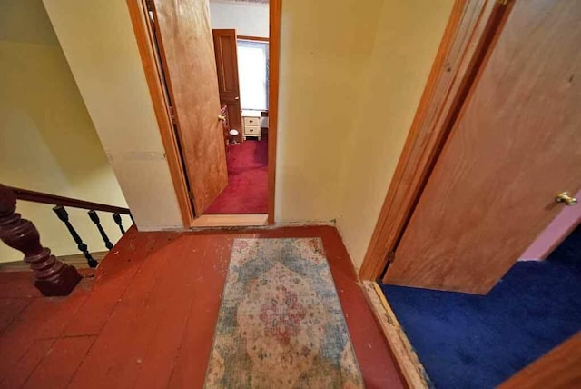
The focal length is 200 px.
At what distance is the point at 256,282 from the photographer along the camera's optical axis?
4.82 ft

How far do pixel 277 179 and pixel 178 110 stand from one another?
0.92m

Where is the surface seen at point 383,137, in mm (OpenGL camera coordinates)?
(544, 331, -1197)

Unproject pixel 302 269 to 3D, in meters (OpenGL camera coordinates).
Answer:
(0.09, -0.57, -1.57)

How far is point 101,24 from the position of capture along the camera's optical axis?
1.16 metres

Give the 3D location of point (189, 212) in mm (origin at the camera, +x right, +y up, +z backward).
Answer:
(-922, -161, -1867)

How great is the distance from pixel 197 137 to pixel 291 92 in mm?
956

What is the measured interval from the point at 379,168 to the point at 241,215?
1392 mm

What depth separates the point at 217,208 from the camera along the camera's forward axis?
2256 mm

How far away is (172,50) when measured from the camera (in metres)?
1.42

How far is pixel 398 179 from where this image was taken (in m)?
1.05

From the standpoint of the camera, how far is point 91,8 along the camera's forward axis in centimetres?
112

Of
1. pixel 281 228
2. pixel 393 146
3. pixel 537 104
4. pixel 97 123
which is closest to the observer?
pixel 537 104

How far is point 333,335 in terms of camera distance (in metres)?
1.19

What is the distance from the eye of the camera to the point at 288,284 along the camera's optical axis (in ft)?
4.80

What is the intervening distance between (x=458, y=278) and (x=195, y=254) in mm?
1880

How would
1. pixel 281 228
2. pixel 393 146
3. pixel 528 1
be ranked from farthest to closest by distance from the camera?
1. pixel 281 228
2. pixel 393 146
3. pixel 528 1

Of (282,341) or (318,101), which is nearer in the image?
(282,341)

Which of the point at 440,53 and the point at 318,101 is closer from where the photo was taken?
the point at 440,53

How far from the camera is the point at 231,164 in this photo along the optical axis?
10.8 ft

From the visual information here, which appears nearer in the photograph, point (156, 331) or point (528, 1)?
point (528, 1)

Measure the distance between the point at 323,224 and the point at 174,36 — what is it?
6.20 feet

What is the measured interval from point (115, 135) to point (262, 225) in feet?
4.32
